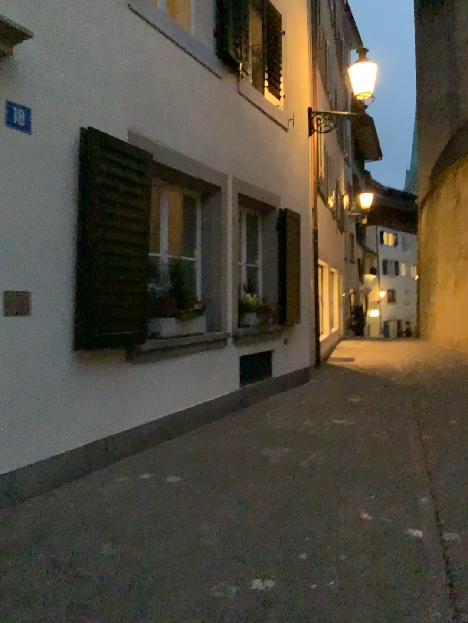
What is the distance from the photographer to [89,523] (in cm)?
328

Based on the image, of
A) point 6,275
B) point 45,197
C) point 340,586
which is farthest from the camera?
point 45,197

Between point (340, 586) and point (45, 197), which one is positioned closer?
point (340, 586)

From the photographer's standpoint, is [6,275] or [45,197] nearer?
[6,275]

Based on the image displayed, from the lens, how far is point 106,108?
4279mm

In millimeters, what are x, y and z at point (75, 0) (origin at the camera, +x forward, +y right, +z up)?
(3961, -1080, 2126)

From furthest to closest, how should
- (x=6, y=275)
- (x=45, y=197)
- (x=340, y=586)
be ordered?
(x=45, y=197), (x=6, y=275), (x=340, y=586)

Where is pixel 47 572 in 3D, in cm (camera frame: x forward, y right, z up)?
(273, -84, -119)

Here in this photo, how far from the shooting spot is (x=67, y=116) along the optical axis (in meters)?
3.89

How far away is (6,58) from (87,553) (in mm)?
2732

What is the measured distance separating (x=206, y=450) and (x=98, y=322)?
4.54 ft

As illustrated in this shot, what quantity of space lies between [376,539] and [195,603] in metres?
1.18

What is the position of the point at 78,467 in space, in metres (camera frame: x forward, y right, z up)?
(4.05, -1.05, -1.06)

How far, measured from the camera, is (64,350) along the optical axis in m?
3.96

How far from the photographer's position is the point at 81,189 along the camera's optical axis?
4.03 m

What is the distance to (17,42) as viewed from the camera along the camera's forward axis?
3.33 metres

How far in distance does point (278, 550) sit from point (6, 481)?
5.33 ft

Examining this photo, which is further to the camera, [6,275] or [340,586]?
[6,275]

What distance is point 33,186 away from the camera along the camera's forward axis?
3.63 metres

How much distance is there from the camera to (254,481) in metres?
4.10

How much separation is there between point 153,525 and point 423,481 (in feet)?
6.52

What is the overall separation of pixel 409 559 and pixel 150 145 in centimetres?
356

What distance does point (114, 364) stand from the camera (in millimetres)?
4516
